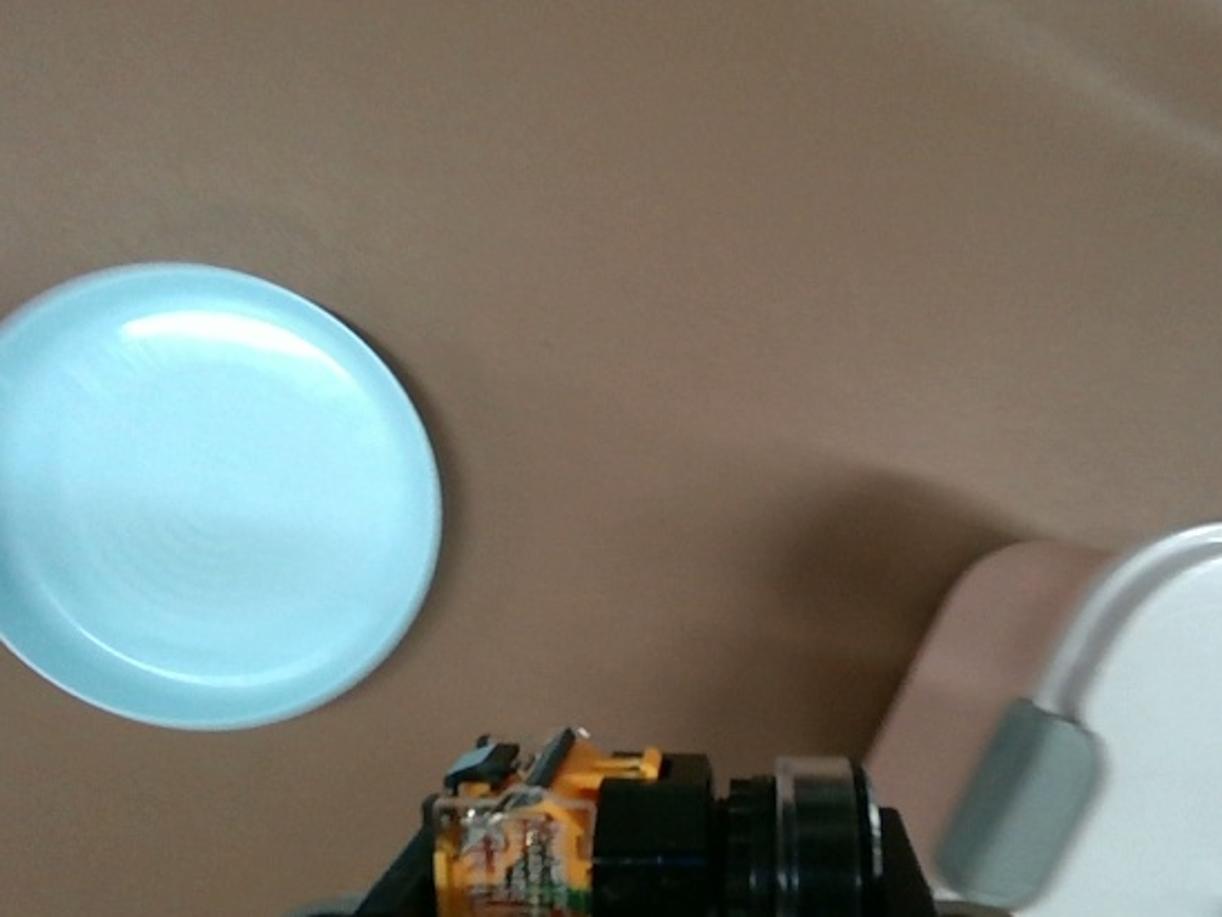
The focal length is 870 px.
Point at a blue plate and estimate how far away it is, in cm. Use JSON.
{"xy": [212, 494], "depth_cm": 35.6}
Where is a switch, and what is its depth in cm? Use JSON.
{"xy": [645, 882], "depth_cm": 12.2}
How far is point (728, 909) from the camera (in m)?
0.127
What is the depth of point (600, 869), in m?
0.122
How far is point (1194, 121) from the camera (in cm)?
41.0
